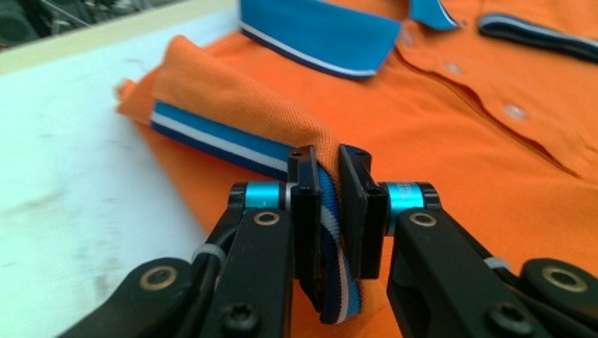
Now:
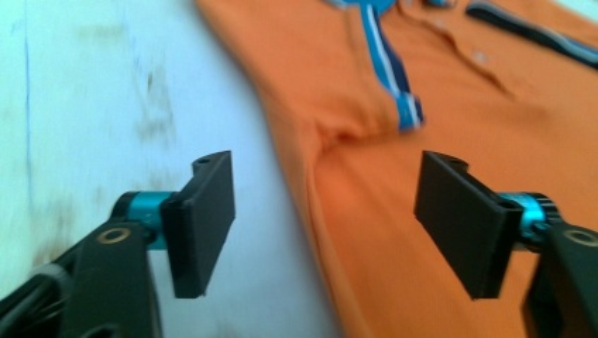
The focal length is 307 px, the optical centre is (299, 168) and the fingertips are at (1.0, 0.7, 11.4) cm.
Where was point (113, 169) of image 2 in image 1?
out of view
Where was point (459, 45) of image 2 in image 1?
[486, 103]
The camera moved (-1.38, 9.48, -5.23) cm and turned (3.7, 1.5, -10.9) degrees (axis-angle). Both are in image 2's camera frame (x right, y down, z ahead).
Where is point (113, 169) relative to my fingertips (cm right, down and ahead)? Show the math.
In image 1: out of view, so can't triangulate
Estimated depth ≈ 13.5 cm
Right of the camera = (x - centre x) · depth / focal length = (113 - 299) · 13.5 / 307 = -8.2 cm
Down from the camera = (y - centre y) · depth / focal length = (169 - 168) · 13.5 / 307 = 0.0 cm
Offset = (right, down, depth) - fingertips = (-8.2, 0.0, 13.5) - (1.0, 0.7, 11.4) = (-9.2, -0.7, 2.1) cm
Between the fingers? no
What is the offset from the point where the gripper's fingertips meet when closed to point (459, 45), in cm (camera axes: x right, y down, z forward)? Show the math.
In image 1: (486, 103)
Lens distortion: small
Corrected for the turn = (486, 103) rotated by (-3.7, -1.5, 10.9) degrees = (481, 159)
Shift in y = 159 - 45 = 114 px
Pixels from centre = 159 - 168 = -9 px
Depth = (focal length · move down - pixels from centre · move ahead) / shift = (307 · 9.48 - (-9) · (-5.23)) / 114 = (2910.36 - 47.07) / 114 = 2863.29 / 114 = 25.1 cm
Right of the camera ≈ 13.2 cm
Down from the camera ≈ -10.2 cm
Offset = (right, down, depth) - fingertips = (13.2, -10.2, 25.1) - (1.0, 0.7, 11.4) = (12.2, -10.9, 13.7) cm
Between the fingers? no
